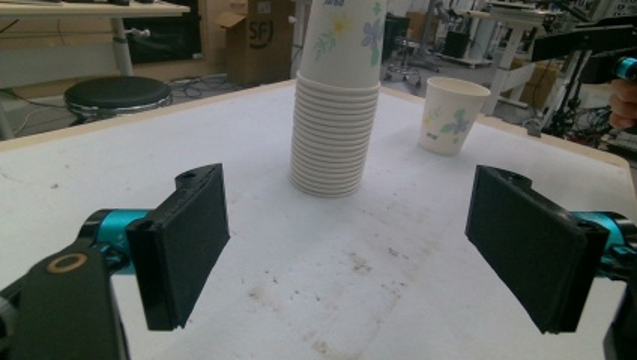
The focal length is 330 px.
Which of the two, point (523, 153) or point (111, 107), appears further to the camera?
point (111, 107)

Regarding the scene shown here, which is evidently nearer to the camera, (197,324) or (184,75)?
(197,324)

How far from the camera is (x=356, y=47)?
0.784 ft

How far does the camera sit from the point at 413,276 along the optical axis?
0.749ft

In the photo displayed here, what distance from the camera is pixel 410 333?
0.190 m

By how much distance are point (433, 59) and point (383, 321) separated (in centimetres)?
439.0

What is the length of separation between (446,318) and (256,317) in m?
0.117

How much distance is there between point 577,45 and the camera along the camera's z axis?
0.329m

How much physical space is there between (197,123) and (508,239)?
15.47 inches

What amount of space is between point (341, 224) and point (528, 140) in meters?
0.387

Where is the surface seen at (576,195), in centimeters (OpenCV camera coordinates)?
(28.6, 1.8, 35.9)

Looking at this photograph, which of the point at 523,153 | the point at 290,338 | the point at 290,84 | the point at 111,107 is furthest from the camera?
the point at 111,107

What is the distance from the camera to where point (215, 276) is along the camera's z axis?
0.210 meters

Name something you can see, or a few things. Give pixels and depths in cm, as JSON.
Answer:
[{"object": "cup", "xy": [452, 116], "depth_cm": 37.4}]

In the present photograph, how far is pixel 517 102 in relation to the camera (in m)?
3.005

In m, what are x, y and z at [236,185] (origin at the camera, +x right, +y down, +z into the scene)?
(-0.076, 0.005, 0.303)

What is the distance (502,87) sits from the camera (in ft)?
7.937

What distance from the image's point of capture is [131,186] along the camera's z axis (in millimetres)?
283
